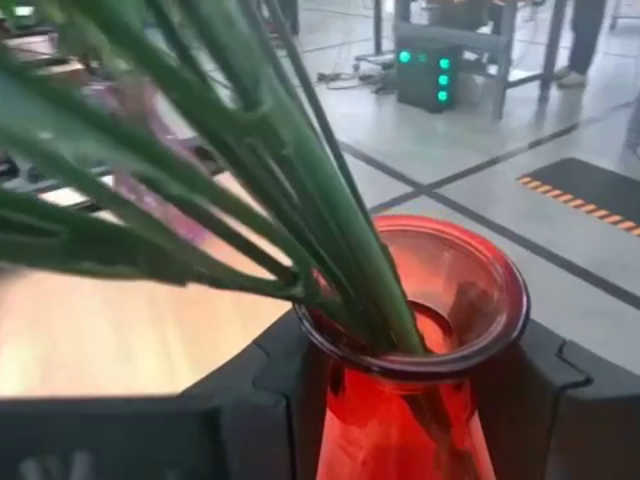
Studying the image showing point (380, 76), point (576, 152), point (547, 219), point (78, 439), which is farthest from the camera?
point (380, 76)

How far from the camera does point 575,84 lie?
3763 mm

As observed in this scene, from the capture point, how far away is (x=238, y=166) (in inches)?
2.65

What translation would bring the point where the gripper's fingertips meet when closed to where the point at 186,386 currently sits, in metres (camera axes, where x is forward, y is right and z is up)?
(0.276, -0.134, -0.108)

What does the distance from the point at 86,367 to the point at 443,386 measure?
418mm

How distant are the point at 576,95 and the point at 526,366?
4.324 meters

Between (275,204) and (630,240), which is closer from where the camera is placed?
(275,204)

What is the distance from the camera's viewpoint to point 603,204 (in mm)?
2169

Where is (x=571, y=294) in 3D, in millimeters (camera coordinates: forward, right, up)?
(1681, 1025, -221)

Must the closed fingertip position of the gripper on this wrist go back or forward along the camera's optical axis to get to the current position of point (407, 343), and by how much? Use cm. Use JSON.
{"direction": "back", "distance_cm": 2.7}

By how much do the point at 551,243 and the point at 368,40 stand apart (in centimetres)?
301.9

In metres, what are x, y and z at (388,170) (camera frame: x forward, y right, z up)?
(2.701, 0.436, 0.439)

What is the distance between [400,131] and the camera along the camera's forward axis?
319.5 cm

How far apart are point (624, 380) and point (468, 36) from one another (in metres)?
3.620

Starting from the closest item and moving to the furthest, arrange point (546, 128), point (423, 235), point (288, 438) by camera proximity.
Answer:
point (288, 438) < point (423, 235) < point (546, 128)

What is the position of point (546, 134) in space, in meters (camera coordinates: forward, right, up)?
(2.952, 1.612, 0.755)

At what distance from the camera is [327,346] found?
0.256 feet

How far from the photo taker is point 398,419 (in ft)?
0.280

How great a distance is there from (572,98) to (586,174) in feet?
4.798

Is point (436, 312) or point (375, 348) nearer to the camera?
point (375, 348)

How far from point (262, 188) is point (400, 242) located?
4.7 cm

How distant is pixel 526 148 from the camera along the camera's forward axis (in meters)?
2.801

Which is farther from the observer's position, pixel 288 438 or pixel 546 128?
pixel 546 128

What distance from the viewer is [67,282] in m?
0.520

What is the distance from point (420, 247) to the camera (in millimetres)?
104

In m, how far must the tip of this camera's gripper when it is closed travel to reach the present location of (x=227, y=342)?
0.340

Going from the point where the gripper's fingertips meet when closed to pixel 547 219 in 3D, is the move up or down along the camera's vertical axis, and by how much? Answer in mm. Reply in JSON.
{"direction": "up", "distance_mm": 123}
